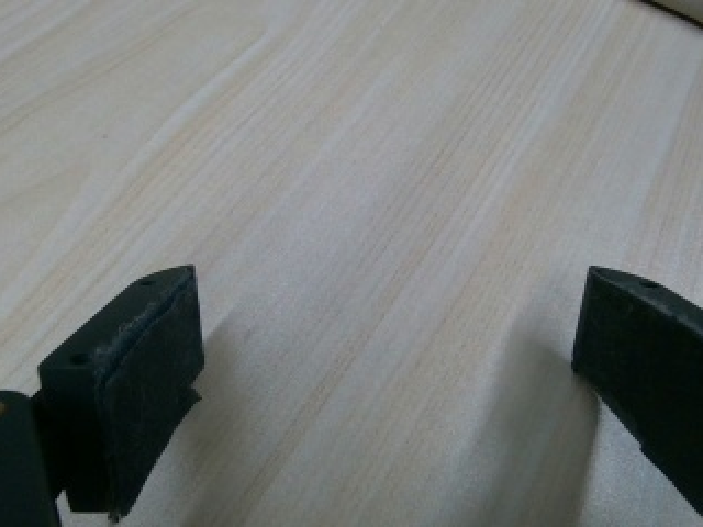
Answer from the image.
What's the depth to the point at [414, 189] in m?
roughly 0.126 m
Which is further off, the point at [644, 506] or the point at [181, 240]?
the point at [181, 240]
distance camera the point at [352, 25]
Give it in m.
roughly 0.157 m
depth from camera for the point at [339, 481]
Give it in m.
roughly 0.093 m
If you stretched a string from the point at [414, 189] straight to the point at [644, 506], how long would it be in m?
roughly 0.084 m
